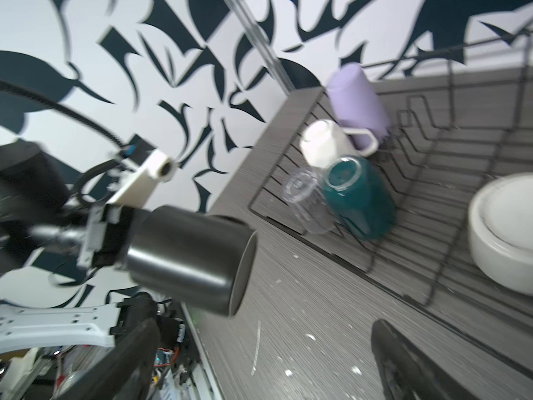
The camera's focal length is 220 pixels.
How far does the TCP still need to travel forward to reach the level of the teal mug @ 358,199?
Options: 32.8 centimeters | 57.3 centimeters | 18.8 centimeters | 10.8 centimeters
18.8 centimeters
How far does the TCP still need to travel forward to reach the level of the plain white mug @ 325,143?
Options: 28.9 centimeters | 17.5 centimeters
28.9 centimeters
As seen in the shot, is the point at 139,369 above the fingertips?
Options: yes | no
no
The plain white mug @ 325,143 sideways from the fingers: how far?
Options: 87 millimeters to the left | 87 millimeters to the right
87 millimeters to the right
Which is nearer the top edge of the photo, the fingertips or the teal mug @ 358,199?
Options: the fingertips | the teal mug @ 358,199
the teal mug @ 358,199
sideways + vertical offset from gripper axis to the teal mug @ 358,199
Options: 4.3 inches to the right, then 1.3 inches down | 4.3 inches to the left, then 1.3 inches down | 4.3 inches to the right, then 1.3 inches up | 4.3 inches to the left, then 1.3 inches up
4.3 inches to the right, then 1.3 inches down
